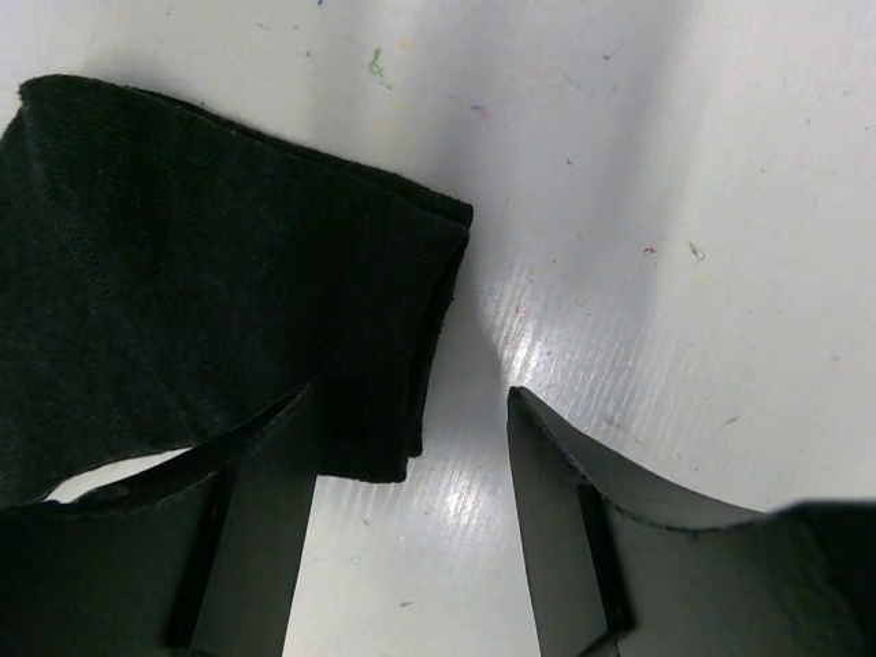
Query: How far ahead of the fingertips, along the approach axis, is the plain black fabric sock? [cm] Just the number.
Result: 2.6
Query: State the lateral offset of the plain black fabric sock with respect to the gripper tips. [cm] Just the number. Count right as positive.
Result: -5.9
